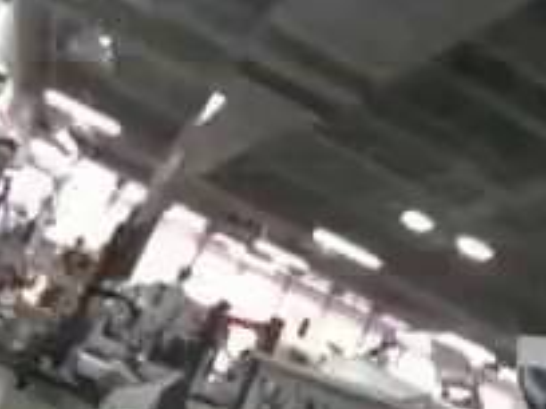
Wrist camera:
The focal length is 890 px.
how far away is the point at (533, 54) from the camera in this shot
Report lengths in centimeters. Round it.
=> 538 cm or so.
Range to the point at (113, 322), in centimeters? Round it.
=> Somewhere near 733 cm.
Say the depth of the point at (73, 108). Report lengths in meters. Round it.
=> 8.61 m from the camera.
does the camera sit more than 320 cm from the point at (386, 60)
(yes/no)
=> Yes.
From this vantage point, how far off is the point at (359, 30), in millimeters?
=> It's roughly 5941 mm from the lens.
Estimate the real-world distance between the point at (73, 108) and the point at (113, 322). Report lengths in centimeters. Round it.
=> That's roughly 236 cm.
